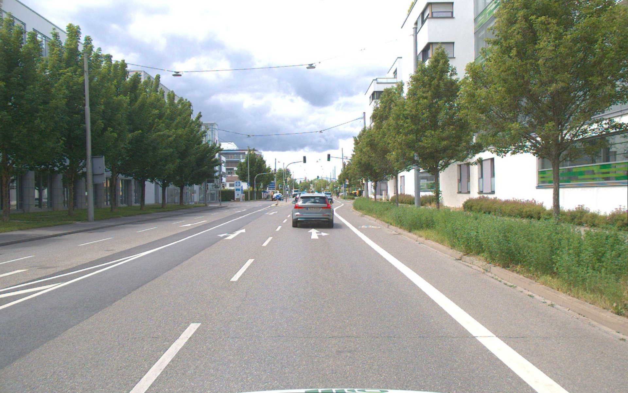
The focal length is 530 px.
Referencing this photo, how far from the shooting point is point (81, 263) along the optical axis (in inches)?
485

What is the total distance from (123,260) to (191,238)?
5.27m

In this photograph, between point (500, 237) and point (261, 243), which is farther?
point (261, 243)

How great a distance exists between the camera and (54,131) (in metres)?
28.5

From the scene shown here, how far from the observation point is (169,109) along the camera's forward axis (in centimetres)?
5302

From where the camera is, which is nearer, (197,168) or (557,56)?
(557,56)

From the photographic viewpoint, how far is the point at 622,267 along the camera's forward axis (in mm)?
8070

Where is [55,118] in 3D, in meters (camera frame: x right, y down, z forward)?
(-15.69, -4.22, 31.46)

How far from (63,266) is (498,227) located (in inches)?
377

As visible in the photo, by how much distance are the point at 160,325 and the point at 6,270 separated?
24.3ft

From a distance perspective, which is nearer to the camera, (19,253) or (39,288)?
(39,288)

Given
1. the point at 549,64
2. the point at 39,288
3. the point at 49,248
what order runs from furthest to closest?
the point at 49,248 > the point at 549,64 > the point at 39,288

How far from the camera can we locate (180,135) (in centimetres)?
5098

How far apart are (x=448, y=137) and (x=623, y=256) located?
50.9ft

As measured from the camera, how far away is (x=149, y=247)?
1523cm

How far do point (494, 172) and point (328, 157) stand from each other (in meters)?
39.4

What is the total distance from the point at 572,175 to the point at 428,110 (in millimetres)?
12361

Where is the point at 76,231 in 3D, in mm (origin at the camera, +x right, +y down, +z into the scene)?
(-11427, 1697, 24807)

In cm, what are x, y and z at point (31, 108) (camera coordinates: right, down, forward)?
(-1498, -422, 2754)

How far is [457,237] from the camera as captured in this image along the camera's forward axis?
12235 mm

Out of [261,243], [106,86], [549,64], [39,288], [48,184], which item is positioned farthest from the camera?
[48,184]

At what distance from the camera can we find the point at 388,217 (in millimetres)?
23758

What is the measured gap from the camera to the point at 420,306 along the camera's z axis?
7.07 meters
